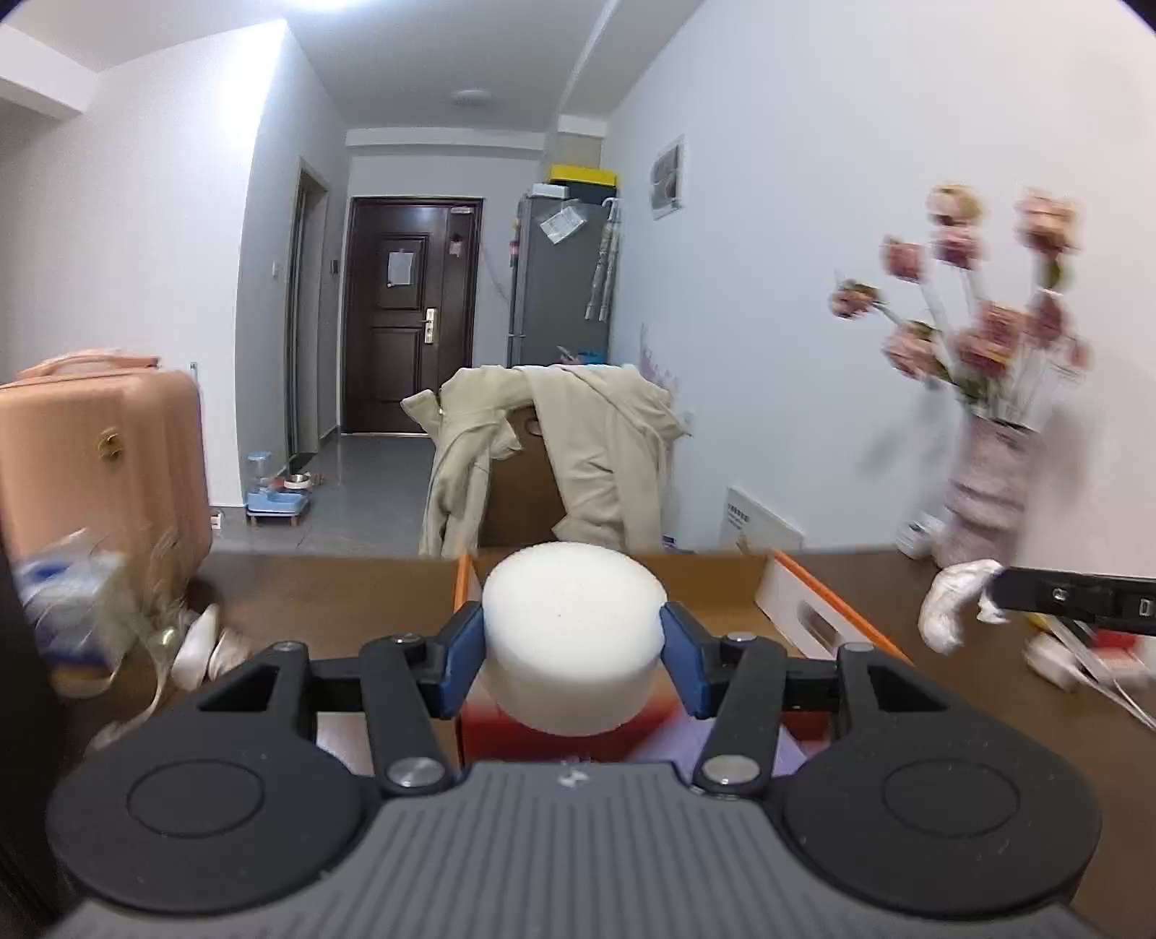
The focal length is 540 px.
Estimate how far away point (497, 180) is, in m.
4.087
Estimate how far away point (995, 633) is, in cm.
49.5
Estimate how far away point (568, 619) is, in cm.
13.4
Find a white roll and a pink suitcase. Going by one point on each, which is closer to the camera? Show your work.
White roll: pixel (571, 614), depth ≈ 13.5 cm
Pink suitcase: pixel (126, 487), depth ≈ 35.9 cm
Comparison: 13.5 < 35.9
Answer: white roll
